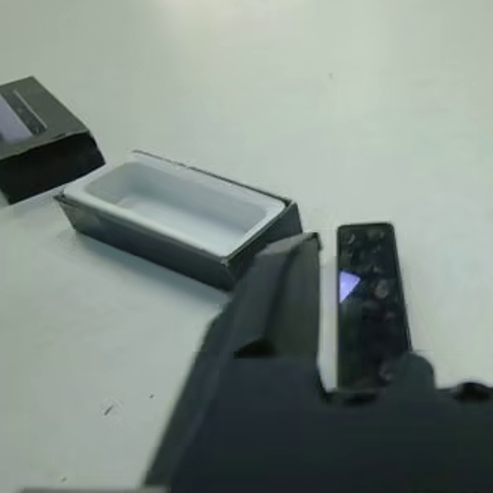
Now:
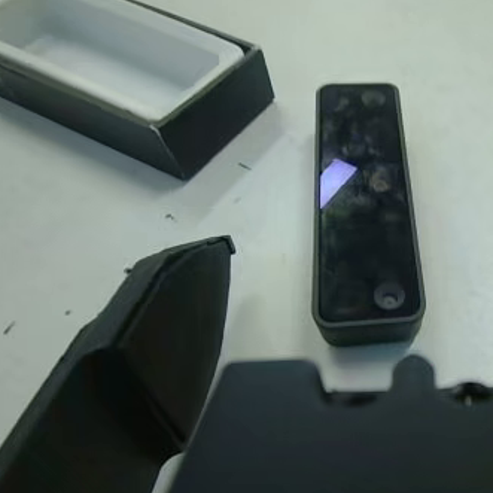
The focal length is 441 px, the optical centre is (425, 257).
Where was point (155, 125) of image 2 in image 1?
[225, 260]
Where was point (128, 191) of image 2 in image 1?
[196, 306]
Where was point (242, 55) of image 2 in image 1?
[283, 208]
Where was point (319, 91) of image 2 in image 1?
[337, 230]
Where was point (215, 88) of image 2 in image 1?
[264, 231]
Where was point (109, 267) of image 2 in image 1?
[183, 362]
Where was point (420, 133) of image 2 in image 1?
[411, 255]
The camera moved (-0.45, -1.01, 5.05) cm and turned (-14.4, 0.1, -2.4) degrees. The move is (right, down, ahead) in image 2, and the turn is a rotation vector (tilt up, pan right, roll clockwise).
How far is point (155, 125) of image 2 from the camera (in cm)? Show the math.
Match in image 1: (225, 260)
Lens distortion: small
With the camera's turn undone = (225, 260) rotated by (14.4, -0.1, 2.4) degrees = (220, 138)
Shift in x = 220 - 155 = 65 px
Pixels from centre = 220 - 425 = -205 px
Depth = (focal length × move right - pixels from centre × move ahead) / shift = (441 × (-0.45) - (-205) × 5.05) / 65 = (-198.45 - (-1035.25)) / 65 = 836.8 / 65 = 12.9 cm
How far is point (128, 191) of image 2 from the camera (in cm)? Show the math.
Match in image 1: (196, 306)
Lens distortion: small
With the camera's turn undone = (196, 306) rotated by (14.4, -0.1, 2.4) degrees = (194, 185)
Shift in x = 194 - 128 = 66 px
Pixels from centre = 194 - 425 = -231 px
Depth = (focal length × move right - pixels from centre × move ahead) / shift = (441 × (-0.45) - (-231) × 5.05) / 66 = (-198.45 - (-1166.55)) / 66 = 968.1 / 66 = 14.7 cm
